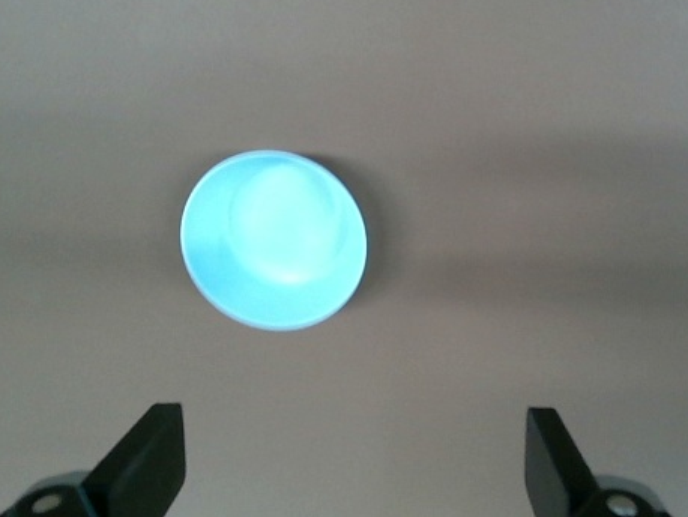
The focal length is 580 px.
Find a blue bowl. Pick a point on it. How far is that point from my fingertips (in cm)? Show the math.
Where the fingertips would meet: at (360, 420), depth ≈ 16.4 cm
Blue bowl: at (272, 227), depth ≈ 41.1 cm
Forward = object depth − fingertip depth = 41.1 − 16.4 = 24.7 cm
Right of the fingertips ≈ -7.8 cm
Down from the fingertips ≈ -4.6 cm
Straight-line distance = √(forward² + right² + down²) = √(24.7² + (-7.8)² + (-4.6)²) = 26.3 cm
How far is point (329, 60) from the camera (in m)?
0.38
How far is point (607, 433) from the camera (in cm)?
45.0
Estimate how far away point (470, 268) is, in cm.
41.5
